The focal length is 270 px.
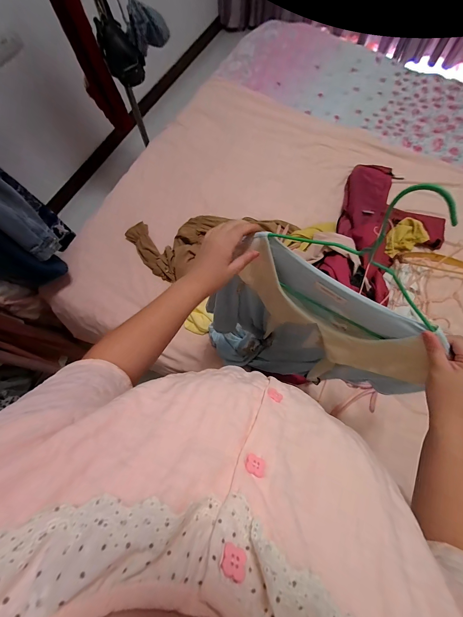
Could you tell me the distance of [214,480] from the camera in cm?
18.9

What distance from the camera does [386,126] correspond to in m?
1.054

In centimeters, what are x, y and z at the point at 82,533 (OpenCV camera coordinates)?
(-7.4, 11.2, 13.3)

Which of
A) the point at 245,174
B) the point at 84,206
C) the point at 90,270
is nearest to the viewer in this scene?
the point at 90,270

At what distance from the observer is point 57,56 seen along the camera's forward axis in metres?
1.367

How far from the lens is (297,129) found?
3.461 ft

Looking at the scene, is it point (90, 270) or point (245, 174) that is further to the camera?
point (245, 174)

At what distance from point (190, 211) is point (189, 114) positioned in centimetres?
37.1

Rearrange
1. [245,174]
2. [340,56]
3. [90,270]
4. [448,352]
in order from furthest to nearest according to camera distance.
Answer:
[340,56], [245,174], [90,270], [448,352]

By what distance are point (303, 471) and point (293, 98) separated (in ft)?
4.415

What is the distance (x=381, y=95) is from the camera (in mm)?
1116

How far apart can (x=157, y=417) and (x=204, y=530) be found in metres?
0.093

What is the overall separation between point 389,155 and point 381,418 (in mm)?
954

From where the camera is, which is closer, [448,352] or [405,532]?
[405,532]

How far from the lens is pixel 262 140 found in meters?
1.038

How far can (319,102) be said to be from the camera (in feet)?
3.603

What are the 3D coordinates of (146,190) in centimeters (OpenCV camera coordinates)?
(-31.5, -44.1, 99.1)

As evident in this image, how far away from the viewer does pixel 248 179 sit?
104.1 cm

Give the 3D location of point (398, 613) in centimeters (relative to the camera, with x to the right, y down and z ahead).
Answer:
(9.4, 17.1, 14.9)

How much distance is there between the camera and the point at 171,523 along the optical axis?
0.142m

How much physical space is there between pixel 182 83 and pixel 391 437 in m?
2.306

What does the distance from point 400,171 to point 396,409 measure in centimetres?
86.3

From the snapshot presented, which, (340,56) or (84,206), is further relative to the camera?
(84,206)
